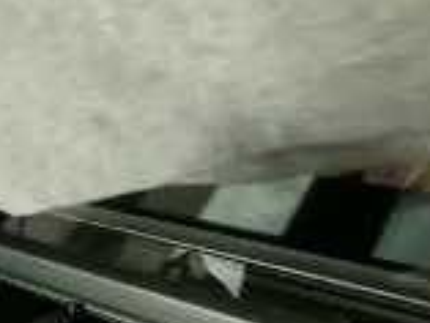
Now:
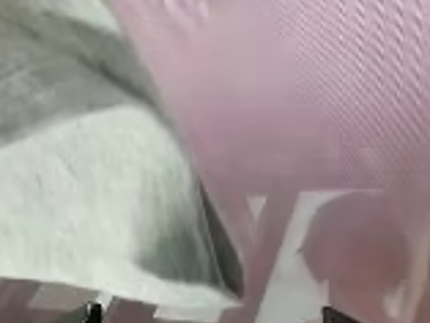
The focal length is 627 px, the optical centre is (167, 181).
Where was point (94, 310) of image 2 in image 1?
on the gripper
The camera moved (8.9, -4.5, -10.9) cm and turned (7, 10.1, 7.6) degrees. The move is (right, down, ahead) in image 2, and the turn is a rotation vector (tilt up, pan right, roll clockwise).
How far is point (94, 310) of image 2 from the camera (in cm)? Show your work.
In image 1: it moves with the camera, so can't triangulate
Depth ≈ 18.6 cm
